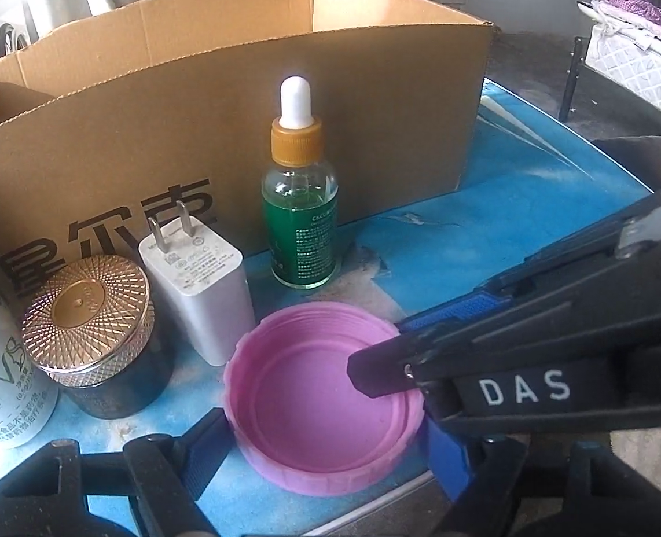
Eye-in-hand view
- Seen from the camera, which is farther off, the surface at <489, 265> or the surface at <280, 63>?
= surface at <489, 265>
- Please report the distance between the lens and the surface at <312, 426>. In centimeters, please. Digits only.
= 14.5
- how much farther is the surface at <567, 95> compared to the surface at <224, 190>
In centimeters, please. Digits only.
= 126.1
